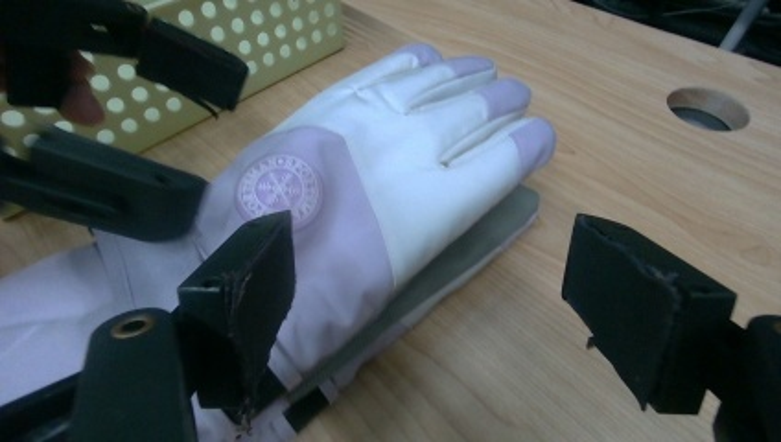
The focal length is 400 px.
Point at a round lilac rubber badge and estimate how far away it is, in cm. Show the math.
Position in the image: (277, 188)
Endpoints: (240, 181), (321, 196)
Apparent span = √((321 − 240)² + (196 − 181)²) = 82 px
Actual span ≈ 2.8 cm
Depth = focal length × actual span ÷ apparent span = 400 × 2.8 ÷ 82 = 13.7 cm
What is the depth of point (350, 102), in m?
0.168
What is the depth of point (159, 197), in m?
0.098
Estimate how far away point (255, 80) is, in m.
0.295
